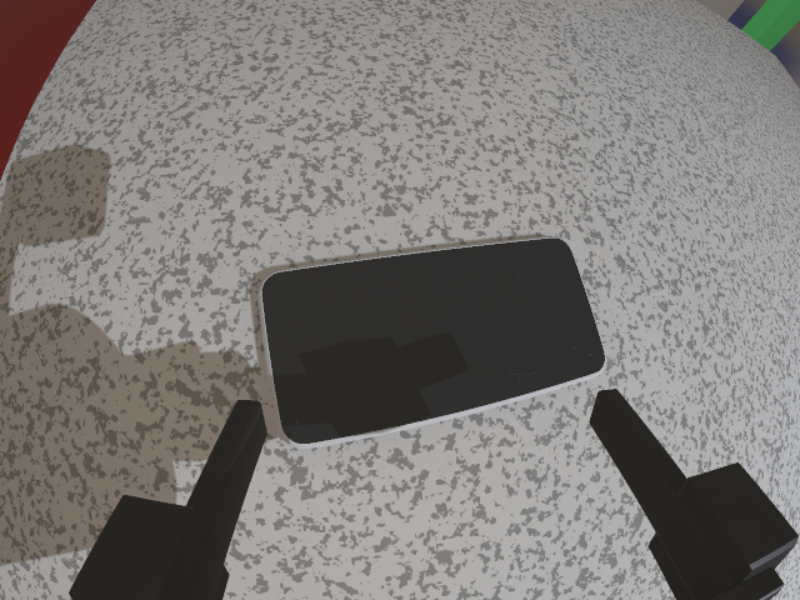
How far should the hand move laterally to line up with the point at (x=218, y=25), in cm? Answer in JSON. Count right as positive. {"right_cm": -12.9}
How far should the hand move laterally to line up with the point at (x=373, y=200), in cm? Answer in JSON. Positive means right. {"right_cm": -2.0}
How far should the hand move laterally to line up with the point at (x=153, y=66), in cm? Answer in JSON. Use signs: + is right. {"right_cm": -16.3}
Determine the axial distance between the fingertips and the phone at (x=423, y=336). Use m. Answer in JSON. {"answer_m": 0.054}
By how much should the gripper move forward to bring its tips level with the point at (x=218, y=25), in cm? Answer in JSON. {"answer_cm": 18.2}
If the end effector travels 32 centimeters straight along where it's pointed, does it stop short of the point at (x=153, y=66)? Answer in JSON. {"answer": false}
